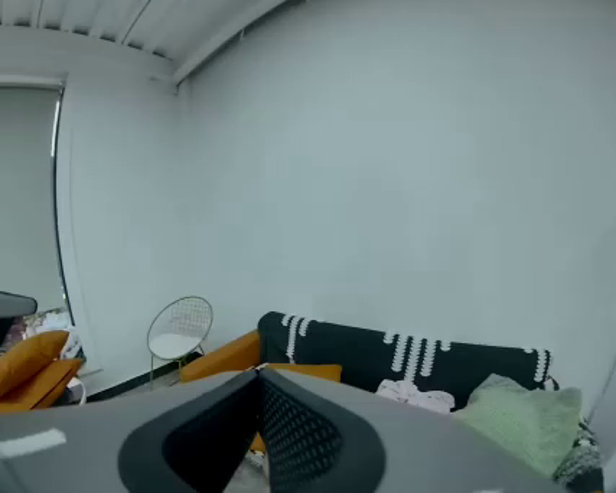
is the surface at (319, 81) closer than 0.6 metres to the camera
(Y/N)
N
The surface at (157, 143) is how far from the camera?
I'd say 1.63 metres.
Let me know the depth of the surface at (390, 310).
The camera is 1.17 metres from the surface at (390, 310).
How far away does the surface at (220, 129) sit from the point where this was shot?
The depth is 1.63 metres.
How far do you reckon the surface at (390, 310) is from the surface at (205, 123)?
I get 2.07 metres.
